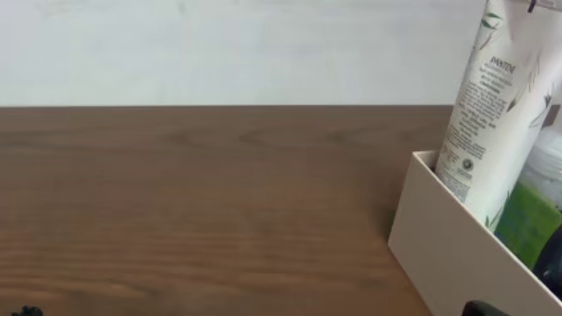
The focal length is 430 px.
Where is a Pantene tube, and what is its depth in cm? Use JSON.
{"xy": [533, 25], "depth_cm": 23.7}
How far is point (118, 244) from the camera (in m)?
0.37
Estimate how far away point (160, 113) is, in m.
0.60
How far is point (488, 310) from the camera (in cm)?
8.6
